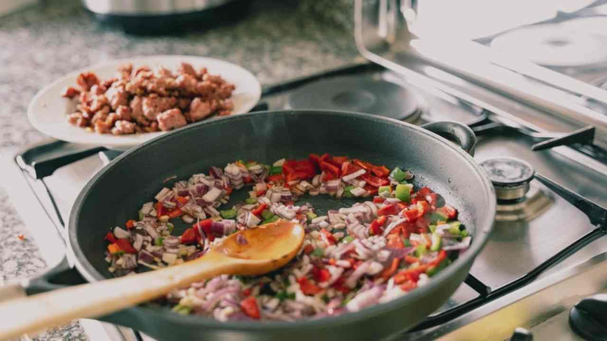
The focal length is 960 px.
deeper object, the pan handle at (455, 133) vs the pan rim: The pan handle.
the pan rim measured length: 10.4 inches.
max dimension of the white plate: 8.5 inches.
the white plate camera depth: 35.4 inches.
